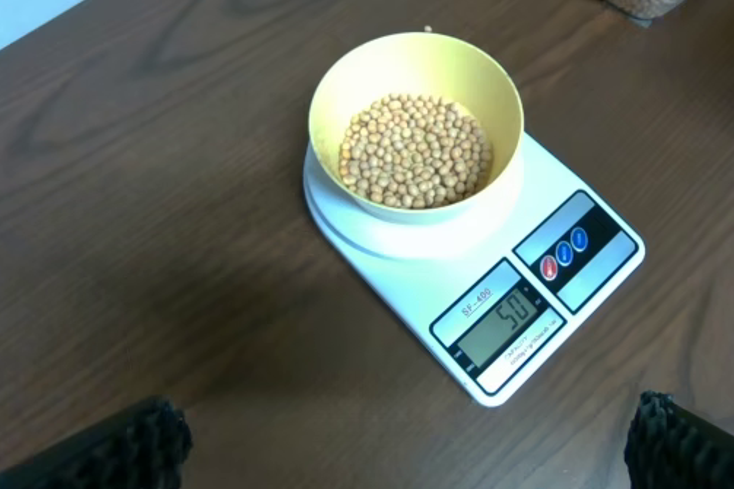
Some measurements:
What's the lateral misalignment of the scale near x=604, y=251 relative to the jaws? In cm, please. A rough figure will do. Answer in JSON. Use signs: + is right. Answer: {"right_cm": 12}
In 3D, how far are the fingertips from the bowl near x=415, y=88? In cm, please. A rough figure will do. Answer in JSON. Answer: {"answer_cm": 26}
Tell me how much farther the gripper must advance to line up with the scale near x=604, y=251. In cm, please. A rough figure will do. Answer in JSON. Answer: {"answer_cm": 20}
